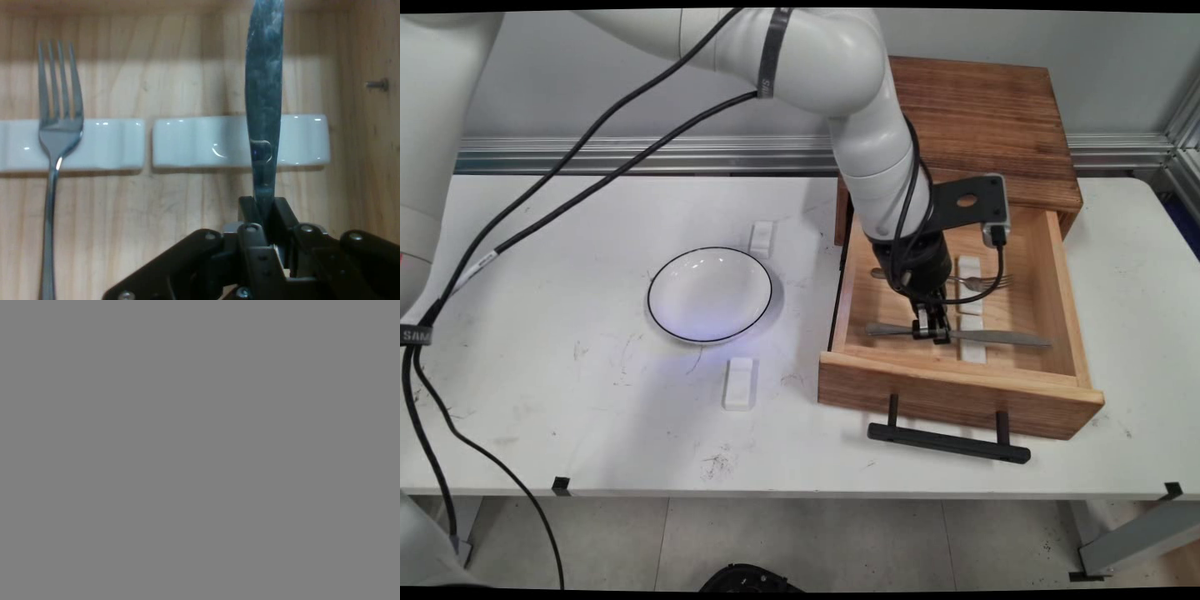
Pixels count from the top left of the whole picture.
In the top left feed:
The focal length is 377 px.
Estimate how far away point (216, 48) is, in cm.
27.1
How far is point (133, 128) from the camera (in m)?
0.252
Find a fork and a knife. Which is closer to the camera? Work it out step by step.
Fork: at (57, 131), depth ≈ 24.7 cm
Knife: at (263, 94), depth ≈ 17.6 cm
Depths: 17.6 < 24.7
Closer to the camera: knife
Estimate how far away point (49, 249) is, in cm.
24.5
